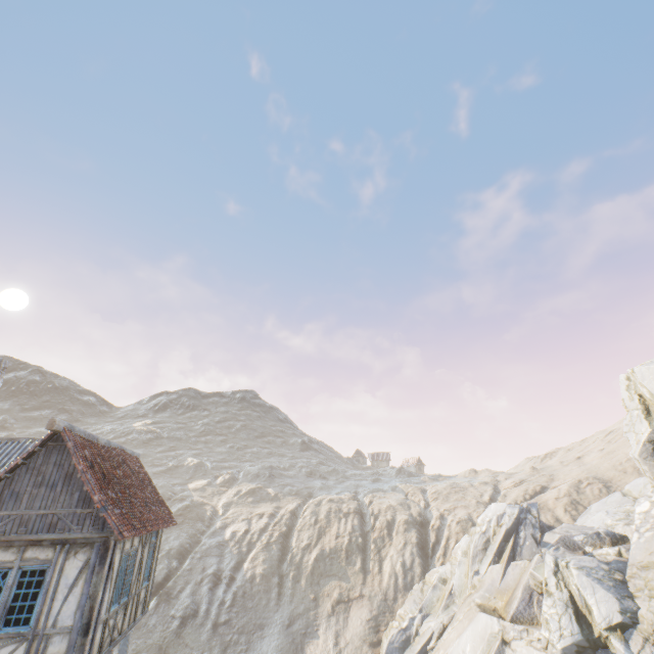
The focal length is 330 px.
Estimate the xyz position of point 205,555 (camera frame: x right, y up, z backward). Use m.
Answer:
(-13.18, -24.86, -35.59)

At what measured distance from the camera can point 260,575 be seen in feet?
107

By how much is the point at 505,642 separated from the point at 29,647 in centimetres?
2402

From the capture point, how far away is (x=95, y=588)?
873 cm

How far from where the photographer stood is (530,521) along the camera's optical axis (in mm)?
25375

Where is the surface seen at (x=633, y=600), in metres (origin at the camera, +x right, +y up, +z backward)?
(15.81, -14.12, -16.89)

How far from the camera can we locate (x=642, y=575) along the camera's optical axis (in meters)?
17.7

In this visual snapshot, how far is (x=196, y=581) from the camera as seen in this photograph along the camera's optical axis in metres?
31.5

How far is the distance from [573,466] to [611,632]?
41.2m

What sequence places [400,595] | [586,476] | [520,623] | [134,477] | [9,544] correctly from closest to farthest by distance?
[9,544]
[134,477]
[520,623]
[400,595]
[586,476]

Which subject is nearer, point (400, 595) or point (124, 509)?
point (124, 509)

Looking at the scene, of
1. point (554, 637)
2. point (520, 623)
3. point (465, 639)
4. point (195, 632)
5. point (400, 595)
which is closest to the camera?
point (554, 637)

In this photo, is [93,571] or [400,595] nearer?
[93,571]

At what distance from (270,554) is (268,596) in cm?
565

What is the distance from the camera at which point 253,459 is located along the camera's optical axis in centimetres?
7594

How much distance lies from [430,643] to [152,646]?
20.9m

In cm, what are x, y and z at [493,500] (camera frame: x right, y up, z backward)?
(2288, -2387, -4506)

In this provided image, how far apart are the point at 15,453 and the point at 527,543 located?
102 feet

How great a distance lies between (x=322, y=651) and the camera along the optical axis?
83.4ft

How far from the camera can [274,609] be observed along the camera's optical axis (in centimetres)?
2933

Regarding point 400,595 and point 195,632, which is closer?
point 195,632

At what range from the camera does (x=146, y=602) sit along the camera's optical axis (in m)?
12.9

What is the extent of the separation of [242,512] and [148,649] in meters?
22.3
